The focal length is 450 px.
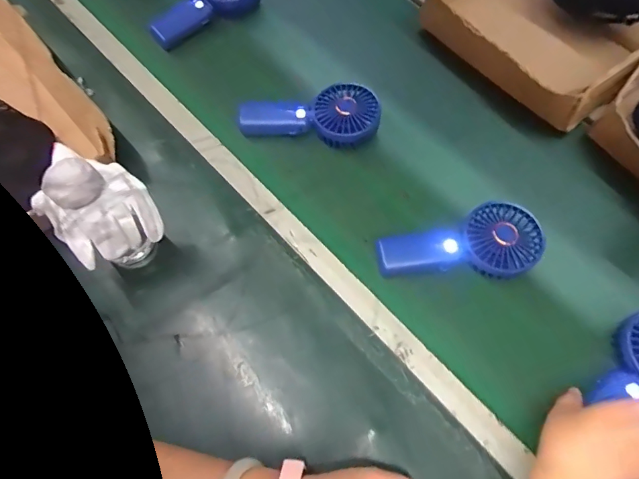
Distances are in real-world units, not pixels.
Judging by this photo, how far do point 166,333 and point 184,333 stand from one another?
19 mm

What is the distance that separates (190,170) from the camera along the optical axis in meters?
0.551

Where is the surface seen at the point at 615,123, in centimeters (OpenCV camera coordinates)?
(37.2, -14.6, 56.4)

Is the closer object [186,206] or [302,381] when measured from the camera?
[302,381]

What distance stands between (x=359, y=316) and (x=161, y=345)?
0.214m

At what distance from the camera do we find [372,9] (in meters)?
0.702

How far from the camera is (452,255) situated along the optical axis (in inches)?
19.89

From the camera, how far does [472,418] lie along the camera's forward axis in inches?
17.85

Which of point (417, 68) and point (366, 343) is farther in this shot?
point (417, 68)

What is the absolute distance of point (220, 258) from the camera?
1.704 ft

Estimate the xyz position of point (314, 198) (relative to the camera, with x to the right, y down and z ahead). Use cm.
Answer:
(-0.7, -5.6, 62.4)

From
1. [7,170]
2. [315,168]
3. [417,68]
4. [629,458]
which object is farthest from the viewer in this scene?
[417,68]

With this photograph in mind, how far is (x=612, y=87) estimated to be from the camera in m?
0.607

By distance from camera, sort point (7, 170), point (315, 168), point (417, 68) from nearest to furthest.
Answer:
point (7, 170) < point (315, 168) < point (417, 68)

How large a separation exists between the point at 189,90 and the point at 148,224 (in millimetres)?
295

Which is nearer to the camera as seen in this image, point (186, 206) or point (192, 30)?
point (186, 206)

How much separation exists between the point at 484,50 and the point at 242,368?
51.1 cm

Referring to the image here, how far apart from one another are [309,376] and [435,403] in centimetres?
13.2

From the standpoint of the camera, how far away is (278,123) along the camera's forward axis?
580 mm

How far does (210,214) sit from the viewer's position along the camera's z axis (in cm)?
53.6

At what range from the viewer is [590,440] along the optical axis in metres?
0.391

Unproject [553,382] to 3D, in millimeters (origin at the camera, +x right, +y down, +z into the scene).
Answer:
(250, 153, 479)

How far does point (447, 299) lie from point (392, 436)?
196 mm
